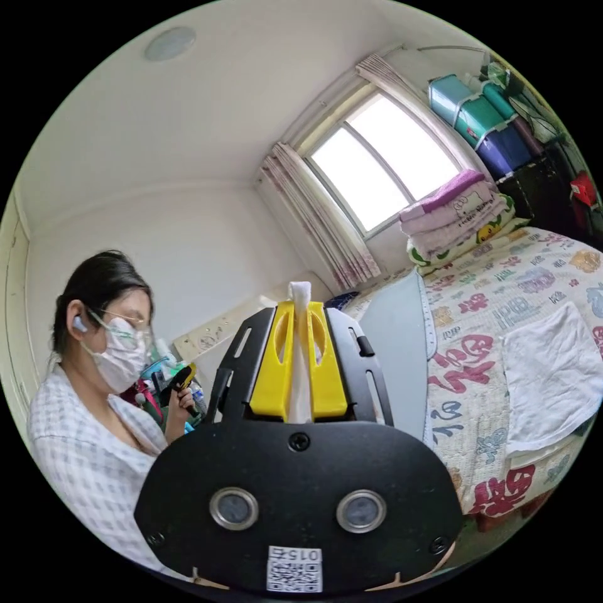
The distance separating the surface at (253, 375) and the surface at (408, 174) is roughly 271 cm.
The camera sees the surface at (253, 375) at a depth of 7 cm.
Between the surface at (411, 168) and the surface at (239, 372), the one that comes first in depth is the surface at (239, 372).
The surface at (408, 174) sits 163 cm from the camera.
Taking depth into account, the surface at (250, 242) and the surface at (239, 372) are 259 cm apart.
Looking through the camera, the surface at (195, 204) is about 201 cm away.
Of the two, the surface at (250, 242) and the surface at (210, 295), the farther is the surface at (250, 242).
